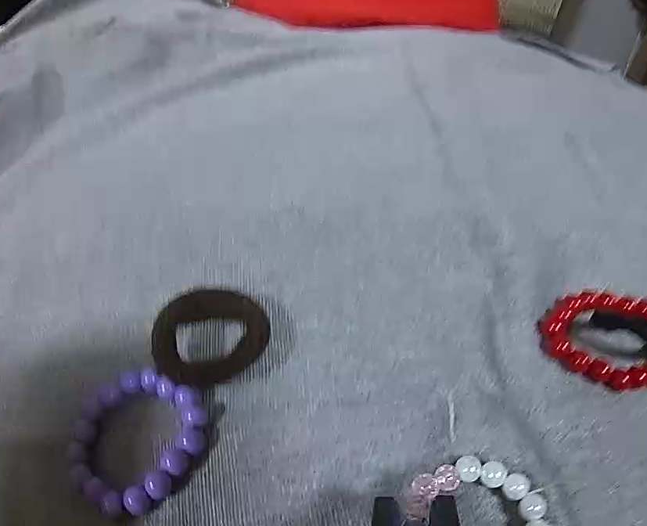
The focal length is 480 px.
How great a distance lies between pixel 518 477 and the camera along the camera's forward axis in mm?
126

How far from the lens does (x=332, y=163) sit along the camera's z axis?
264 millimetres

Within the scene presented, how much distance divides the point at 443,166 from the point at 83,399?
0.214m

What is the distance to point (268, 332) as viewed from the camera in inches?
6.78

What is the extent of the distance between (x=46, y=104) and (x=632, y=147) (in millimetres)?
491

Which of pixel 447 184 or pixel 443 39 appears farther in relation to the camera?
pixel 443 39

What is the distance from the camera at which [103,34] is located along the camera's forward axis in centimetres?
40.2

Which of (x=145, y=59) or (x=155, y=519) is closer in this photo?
(x=155, y=519)

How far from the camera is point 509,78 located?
413mm

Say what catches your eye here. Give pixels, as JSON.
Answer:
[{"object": "mixed bead bracelet", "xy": [488, 522]}]

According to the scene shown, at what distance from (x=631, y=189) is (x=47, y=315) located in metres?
0.340

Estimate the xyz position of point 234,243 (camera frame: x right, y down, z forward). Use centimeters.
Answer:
(-4.0, -1.0, 21.5)

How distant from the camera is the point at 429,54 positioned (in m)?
0.445

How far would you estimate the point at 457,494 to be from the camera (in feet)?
0.413

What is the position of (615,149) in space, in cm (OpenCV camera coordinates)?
(21.6, -10.1, 31.7)

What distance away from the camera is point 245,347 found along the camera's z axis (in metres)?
0.166

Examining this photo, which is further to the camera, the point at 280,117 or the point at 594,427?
the point at 280,117

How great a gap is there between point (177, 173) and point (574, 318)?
21.8cm
